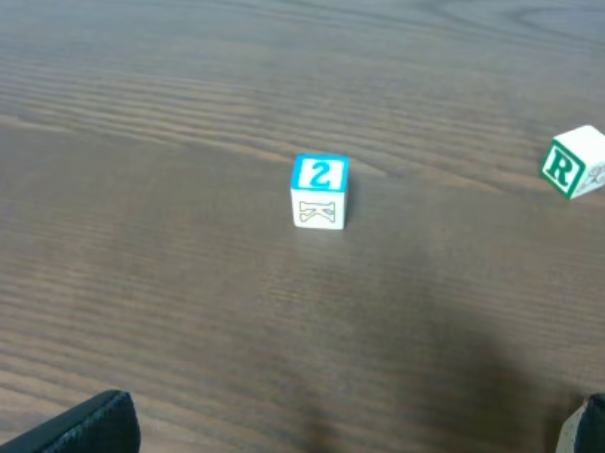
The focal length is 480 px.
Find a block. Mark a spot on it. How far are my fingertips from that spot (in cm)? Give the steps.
Where the fingertips would meet: pixel (348, 419), depth ≈ 9.5 cm
Block: pixel (582, 159), depth ≈ 28.1 cm
Ahead = object depth − fingertip depth = 28.1 − 9.5 = 18.6 cm
Right of the fingertips ≈ 13.5 cm
Down from the fingertips ≈ -8.7 cm
Distance = √(ahead² + right² + down²) = √(18.6² + 13.5² + (-8.7)²) = 24.6 cm
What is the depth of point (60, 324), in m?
0.23
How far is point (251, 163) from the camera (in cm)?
31.3
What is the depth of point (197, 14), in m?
0.44
